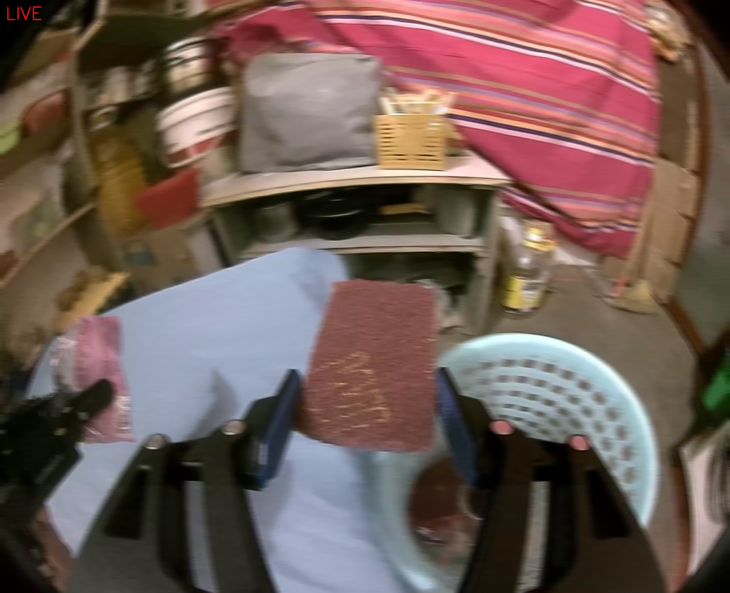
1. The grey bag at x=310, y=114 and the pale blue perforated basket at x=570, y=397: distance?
approx. 29.1 inches
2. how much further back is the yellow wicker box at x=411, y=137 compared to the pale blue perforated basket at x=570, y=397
approx. 12.0 inches
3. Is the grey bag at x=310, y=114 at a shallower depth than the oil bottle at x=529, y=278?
yes
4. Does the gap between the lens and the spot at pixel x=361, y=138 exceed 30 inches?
no
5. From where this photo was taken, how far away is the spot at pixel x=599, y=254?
approx. 41.3 inches
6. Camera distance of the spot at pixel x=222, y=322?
approx. 12.9 inches
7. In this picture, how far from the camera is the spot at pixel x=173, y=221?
approx. 25.3 inches
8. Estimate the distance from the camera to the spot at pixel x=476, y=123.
approx. 28.8 inches
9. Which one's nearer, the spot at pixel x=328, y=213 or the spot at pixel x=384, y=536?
the spot at pixel x=384, y=536
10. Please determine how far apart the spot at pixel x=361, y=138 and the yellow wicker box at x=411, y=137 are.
approx. 5.1 inches
